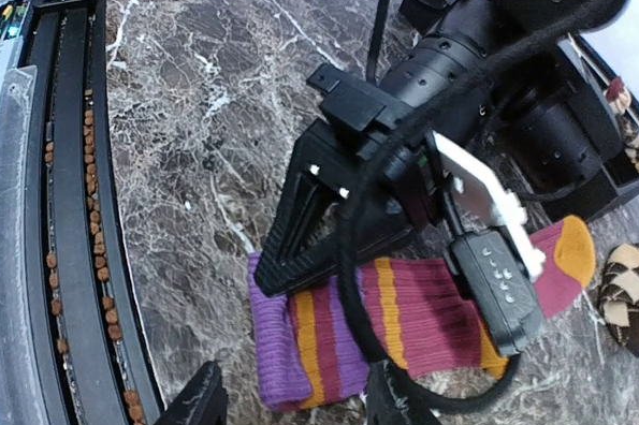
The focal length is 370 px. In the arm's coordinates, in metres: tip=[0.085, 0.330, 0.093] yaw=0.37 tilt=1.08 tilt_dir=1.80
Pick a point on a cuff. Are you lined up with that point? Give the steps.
Cuff: pixel (280, 347)
Spot straight below the gripper: (260, 392)
Error right in the image: about 0.009 m
Error up in the image: about 0.022 m
Image right, in the arm's axes = (cos(yaw), sin(yaw)) = (cos(0.37), sin(0.37)) = (0.932, 0.362)
Image up, in the arm's axes = (-sin(yaw), cos(yaw)) = (-0.362, 0.932)
Move = error right * image right + error up * image up = 0.009 * (0.932, 0.362) + 0.022 * (-0.362, 0.932) = (0.000, 0.024) m
Goal = tip + move = (0.085, 0.330) + (0.000, 0.024) = (0.085, 0.354) m
Length of the move = sqrt(0.000^2 + 0.024^2) = 0.024 m
Lined up (within 0.02 m)? 0.024 >= 0.02, so no
